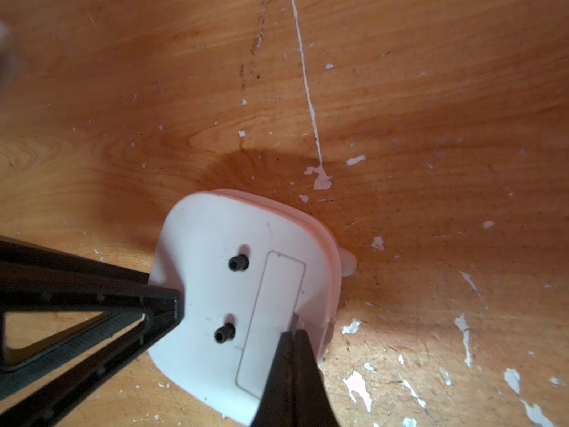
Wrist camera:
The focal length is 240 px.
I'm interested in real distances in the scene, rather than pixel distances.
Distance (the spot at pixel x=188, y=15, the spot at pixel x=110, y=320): 7.3 in
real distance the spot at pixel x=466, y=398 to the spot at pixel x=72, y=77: 13.2 in
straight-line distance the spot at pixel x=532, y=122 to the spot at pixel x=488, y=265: 2.5 in
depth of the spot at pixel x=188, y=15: 6.6 in
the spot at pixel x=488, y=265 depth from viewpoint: 4.3 in
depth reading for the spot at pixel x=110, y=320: 5.0 in
